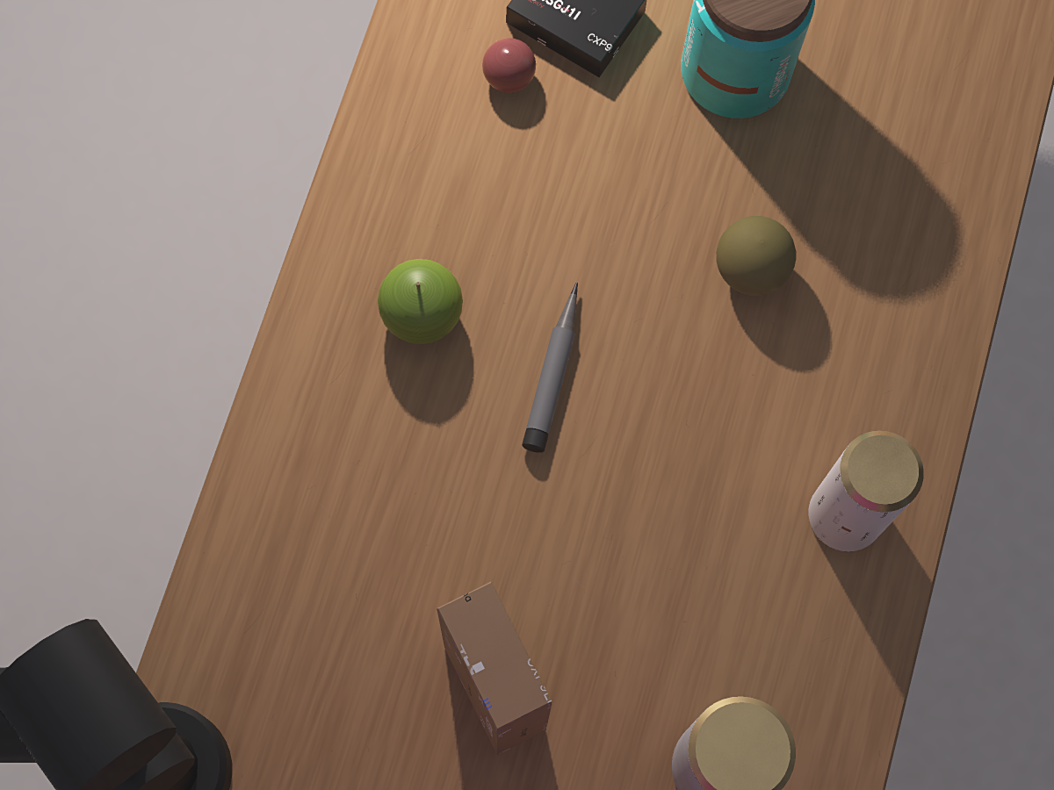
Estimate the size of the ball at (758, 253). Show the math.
Real size ≈ 5.6 cm
Edges: (720, 273), (792, 237)
Size in pixels = √((792 - 720)² + (273 - 237)²) = 80 px
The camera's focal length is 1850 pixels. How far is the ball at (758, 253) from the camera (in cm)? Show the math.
Distance from the camera = focal length × real size / size in pixels = 1850 × 5.6 / 80 = 129.5 cm
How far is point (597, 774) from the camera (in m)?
1.240
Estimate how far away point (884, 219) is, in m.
1.356
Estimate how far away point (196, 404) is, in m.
2.035
